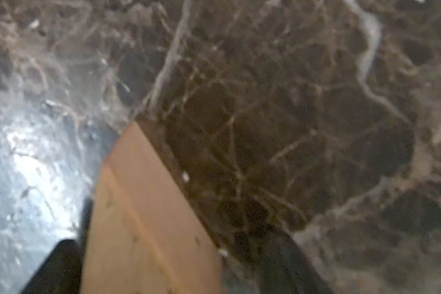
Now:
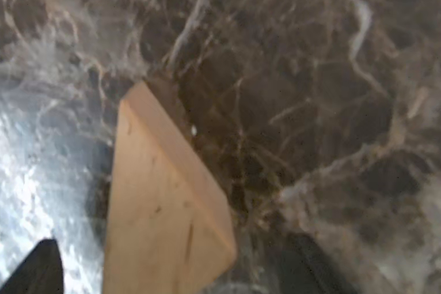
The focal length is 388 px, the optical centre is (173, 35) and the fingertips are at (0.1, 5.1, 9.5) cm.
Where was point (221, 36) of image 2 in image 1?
[208, 68]
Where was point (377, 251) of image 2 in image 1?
out of view
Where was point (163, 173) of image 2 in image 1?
[144, 251]
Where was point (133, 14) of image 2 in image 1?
[106, 54]
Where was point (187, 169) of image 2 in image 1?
[170, 242]
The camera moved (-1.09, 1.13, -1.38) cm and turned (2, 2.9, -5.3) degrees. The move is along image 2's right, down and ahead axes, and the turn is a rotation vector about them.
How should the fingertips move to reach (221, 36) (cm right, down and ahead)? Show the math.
Match in image 1: (208, 68)
Lens distortion: small
Without the rotation = (208, 68) rotated by (-2, -2.9, 5.3) degrees = (185, 84)
Shift in y = 84 - 36 = 48 px
Pixels from centre = 84 - 35 = 49 px
Depth = (focal length × move down - pixels from centre × move ahead) / shift = (388 × 1.13 - 49 × (-1.38)) / 48 = (438.44 - (-67.62)) / 48 = 506.06 / 48 = 10.5 cm
Right of the camera = (x - centre x) × depth / focal length = (221 - 173) × 10.5 / 388 = 1.3 cm
Down from the camera = (y - centre y) × depth / focal length = (36 - 35) × 10.5 / 388 = 0.0 cm
Offset = (right, down, depth) - fingertips = (1.3, 0.0, 10.5) - (0.1, 5.1, 9.5) = (1.2, -5.1, 1.0) cm
Is that point where the fingertips would close? no
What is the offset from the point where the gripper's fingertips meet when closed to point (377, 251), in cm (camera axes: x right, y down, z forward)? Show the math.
Match in image 1: out of view, so can't triangulate
Depth ≈ 11.1 cm
Right of the camera ≈ 5.8 cm
Down from the camera ≈ 5.7 cm
Offset = (right, down, depth) - fingertips = (5.8, 5.7, 11.1) - (0.1, 5.1, 9.5) = (5.7, 0.6, 1.6) cm
Is that point where the fingertips would close? no
